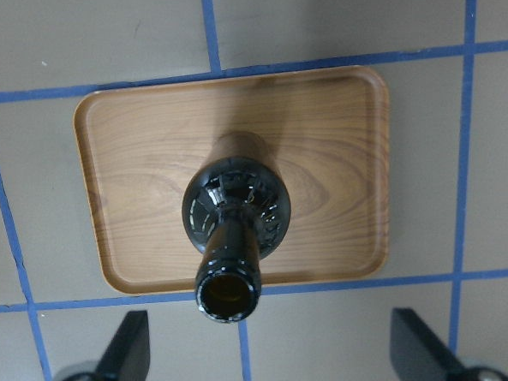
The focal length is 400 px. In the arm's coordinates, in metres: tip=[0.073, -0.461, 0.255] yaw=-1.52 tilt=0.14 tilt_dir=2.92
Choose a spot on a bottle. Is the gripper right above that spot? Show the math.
Bottle: at (236, 205)
Spot straight below the gripper: (261, 241)
Gap right in the picture ≈ -0.015 m
Gap up in the picture ≈ 0.023 m
Picture right, in the arm's axes = (cos(yaw), sin(yaw)) = (cos(-1.52), sin(-1.52)) = (0.051, -0.999)
Picture up, in the arm's axes = (-sin(yaw), cos(yaw)) = (0.999, 0.051)
Move = gap right * picture right + gap up * picture up = -0.015 * (0.051, -0.999) + 0.023 * (0.999, 0.051) = (0.022, 0.016) m
Goal = tip + move = (0.073, -0.461) + (0.022, 0.016) = (0.095, -0.445) m
Length of the move = sqrt(0.022^2 + 0.016^2) = 0.027 m
Lined up (within 0.02 m)? 0.027 >= 0.02, so no
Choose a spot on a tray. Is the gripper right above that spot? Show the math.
Tray: at (145, 139)
Spot straight below the gripper: (261, 241)
Gap right in the picture ≈ -0.114 m
Gap up in the picture ≈ 0.037 m
Picture right, in the arm's axes = (cos(yaw), sin(yaw)) = (cos(-1.52), sin(-1.52)) = (0.051, -0.999)
Picture up, in the arm's axes = (-sin(yaw), cos(yaw)) = (0.999, 0.051)
Move = gap right * picture right + gap up * picture up = -0.114 * (0.051, -0.999) + 0.037 * (0.999, 0.051) = (0.031, 0.116) m
Goal = tip + move = (0.073, -0.461) + (0.031, 0.116) = (0.104, -0.345) m
Length of the move = sqrt(0.031^2 + 0.116^2) = 0.120 m
Lined up (within 0.02 m)? 0.120 >= 0.02, so no
